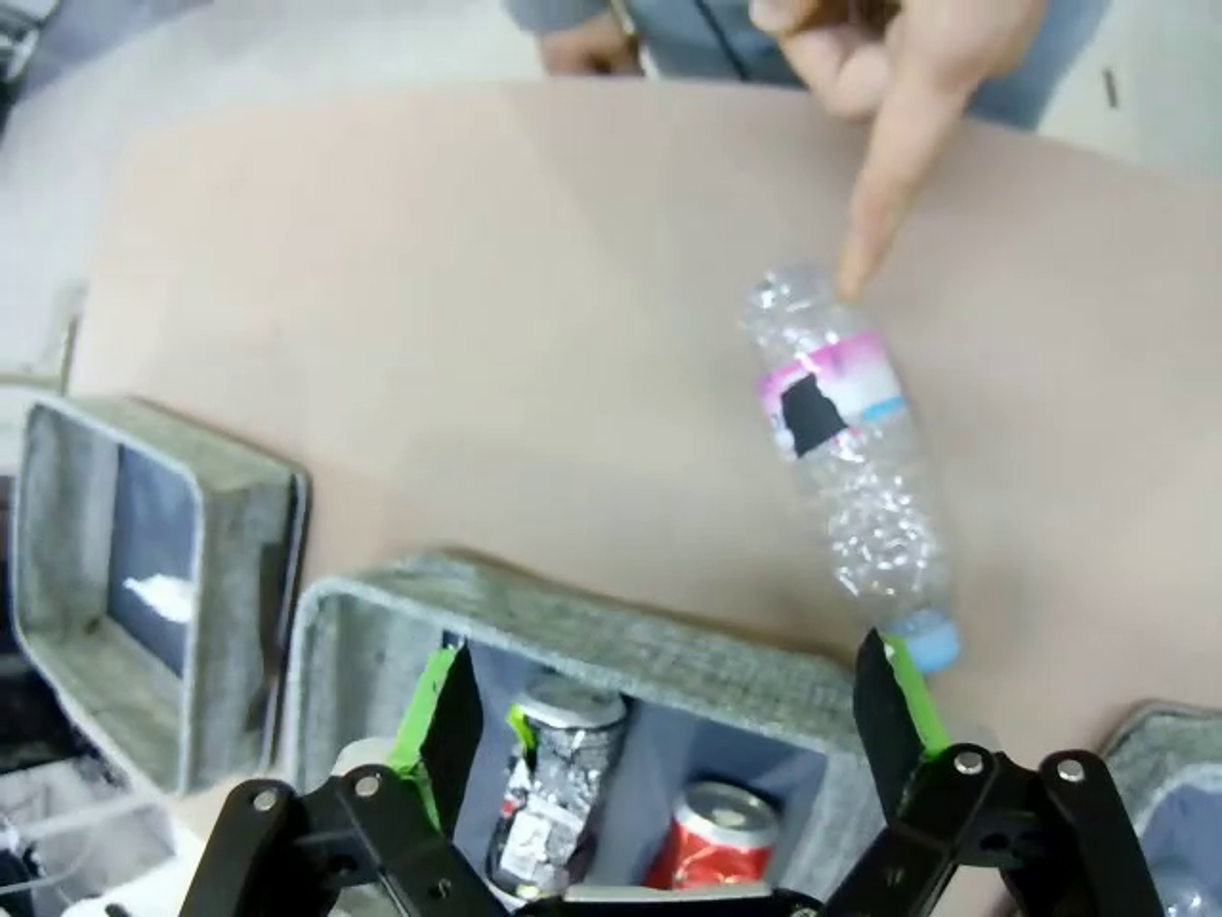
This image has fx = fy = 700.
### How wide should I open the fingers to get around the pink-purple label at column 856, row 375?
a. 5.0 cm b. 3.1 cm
b

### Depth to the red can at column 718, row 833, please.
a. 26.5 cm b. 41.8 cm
a

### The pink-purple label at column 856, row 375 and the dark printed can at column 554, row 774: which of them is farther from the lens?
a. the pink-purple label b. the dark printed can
b

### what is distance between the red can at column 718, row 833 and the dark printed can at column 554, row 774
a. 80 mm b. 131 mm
a

